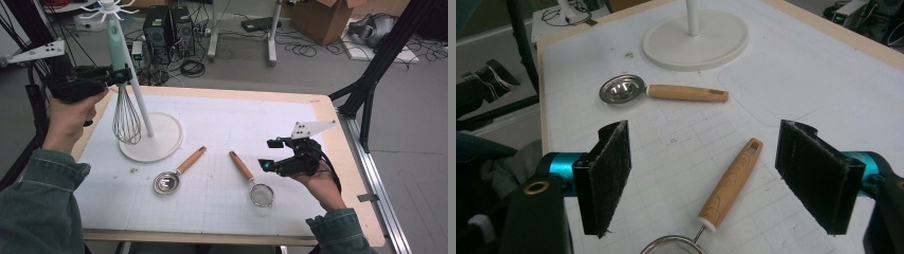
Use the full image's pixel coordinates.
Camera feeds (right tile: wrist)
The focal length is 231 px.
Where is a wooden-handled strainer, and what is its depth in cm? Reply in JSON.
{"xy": [731, 185], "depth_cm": 23.2}
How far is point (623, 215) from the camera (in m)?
0.249
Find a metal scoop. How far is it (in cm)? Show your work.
Pixel: (667, 91)
Edge pixels: (600, 89), (711, 89)
Size in the image = 711 − 600 = 111 px
Real size ≈ 18.0 cm
Distance = focal length × real size / size in the image = 231 × 18.0 / 111 = 37.5 cm
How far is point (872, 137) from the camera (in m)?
0.269
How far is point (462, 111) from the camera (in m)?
0.419
